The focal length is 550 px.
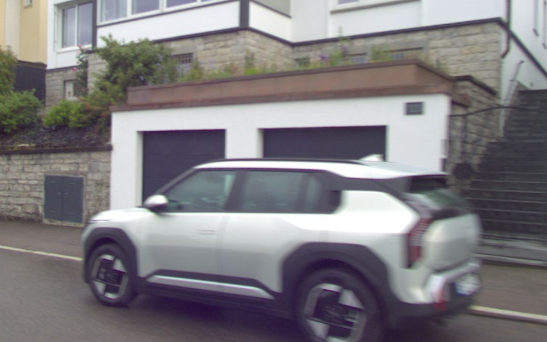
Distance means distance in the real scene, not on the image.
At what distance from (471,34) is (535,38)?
6129 millimetres

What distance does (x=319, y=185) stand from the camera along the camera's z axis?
188 inches

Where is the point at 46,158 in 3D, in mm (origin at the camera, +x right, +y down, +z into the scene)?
(-5787, -307, 13338)

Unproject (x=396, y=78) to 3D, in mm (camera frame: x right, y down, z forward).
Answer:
(1949, -1445, 9145)

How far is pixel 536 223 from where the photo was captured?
317 inches

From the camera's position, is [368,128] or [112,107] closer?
[368,128]

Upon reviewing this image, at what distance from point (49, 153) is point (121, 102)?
2319 millimetres

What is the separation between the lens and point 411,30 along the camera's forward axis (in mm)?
14549

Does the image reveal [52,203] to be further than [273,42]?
No

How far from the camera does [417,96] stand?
28.9ft

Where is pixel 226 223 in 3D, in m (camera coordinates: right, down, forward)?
(-0.44, 0.46, 4.99)

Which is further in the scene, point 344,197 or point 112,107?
point 112,107

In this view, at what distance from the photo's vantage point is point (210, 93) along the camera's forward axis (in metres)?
11.1

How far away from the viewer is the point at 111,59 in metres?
13.8

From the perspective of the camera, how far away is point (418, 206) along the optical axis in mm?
4256

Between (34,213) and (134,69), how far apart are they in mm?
4463

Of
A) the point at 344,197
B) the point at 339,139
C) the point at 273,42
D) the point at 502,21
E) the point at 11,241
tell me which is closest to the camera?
the point at 344,197

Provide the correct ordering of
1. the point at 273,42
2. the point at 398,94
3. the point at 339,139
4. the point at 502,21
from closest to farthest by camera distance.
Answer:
the point at 398,94 < the point at 339,139 < the point at 502,21 < the point at 273,42

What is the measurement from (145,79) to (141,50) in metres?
0.74

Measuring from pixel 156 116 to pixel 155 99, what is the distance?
1.88 feet

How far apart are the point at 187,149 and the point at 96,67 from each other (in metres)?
7.27

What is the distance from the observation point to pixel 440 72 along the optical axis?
10.3 meters

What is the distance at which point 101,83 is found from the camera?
13.9 metres
